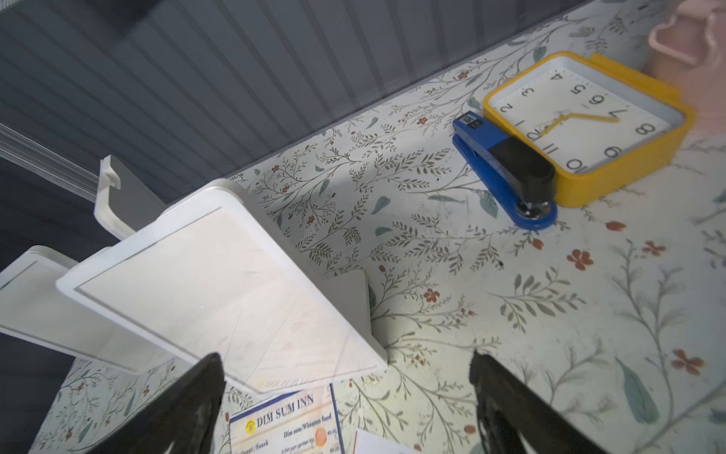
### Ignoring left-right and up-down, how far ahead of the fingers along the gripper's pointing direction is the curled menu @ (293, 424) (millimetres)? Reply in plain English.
Counting only the direction the gripper points, the curled menu @ (293, 424) is ahead of the jaw tips by 87 mm.

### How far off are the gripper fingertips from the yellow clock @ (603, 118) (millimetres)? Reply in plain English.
The yellow clock @ (603, 118) sits 303 mm from the gripper's fingertips.

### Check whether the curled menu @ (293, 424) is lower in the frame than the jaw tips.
Yes.

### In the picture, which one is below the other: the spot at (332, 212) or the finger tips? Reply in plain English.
In the picture, the finger tips are below the spot at (332, 212).

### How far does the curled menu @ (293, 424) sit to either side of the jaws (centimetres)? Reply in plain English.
Lining my fingers up with the curled menu @ (293, 424) takes a sideways move of 6.2 cm to the left.

